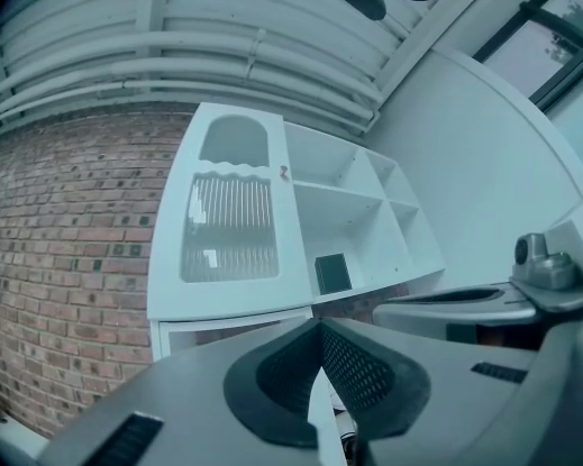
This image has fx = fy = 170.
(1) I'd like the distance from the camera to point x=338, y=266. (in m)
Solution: Somewhere near 0.491 m.
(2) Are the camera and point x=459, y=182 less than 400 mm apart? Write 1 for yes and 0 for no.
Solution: 0
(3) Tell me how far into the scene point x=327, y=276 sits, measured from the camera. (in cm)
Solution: Close to 47.8 cm.
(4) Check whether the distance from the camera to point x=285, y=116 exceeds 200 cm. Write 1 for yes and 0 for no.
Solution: 0
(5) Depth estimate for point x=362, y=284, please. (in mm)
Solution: I'd estimate 667 mm.
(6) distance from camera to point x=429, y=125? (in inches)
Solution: 32.4 in, roughly.
